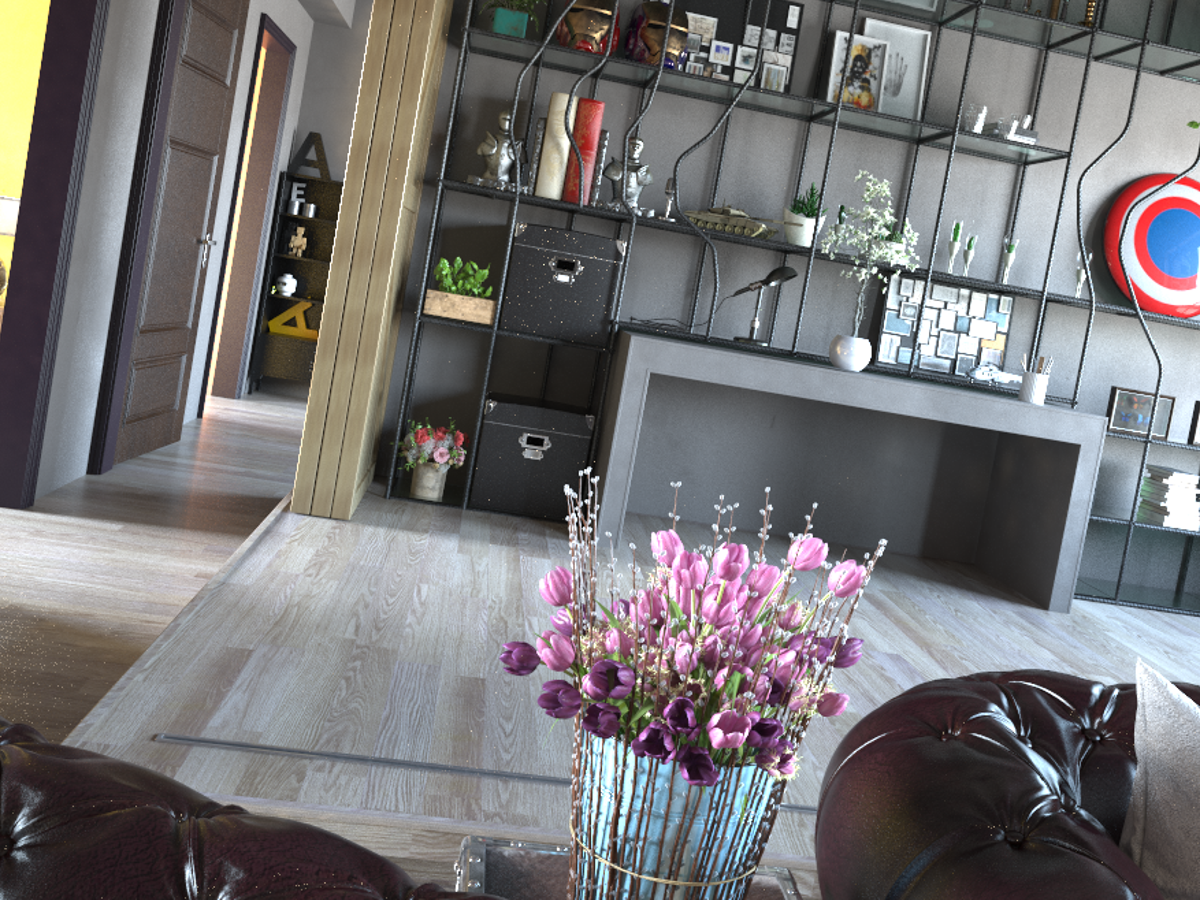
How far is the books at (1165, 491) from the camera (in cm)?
595.6
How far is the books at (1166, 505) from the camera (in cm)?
595.3
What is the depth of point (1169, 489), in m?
5.943
